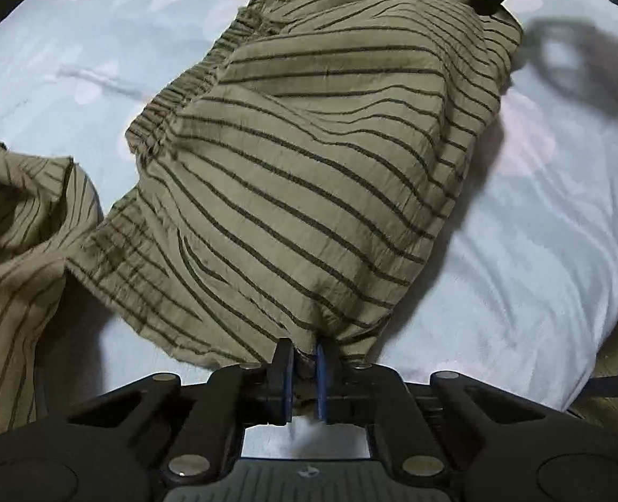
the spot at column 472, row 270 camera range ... 18.3cm.
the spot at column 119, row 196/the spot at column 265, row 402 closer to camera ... The spot at column 265, row 402.
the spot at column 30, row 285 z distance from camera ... 17.3cm.
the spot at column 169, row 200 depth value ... 20.4cm.
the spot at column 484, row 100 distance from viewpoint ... 18.2cm.
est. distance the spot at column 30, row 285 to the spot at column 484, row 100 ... 25.8cm.
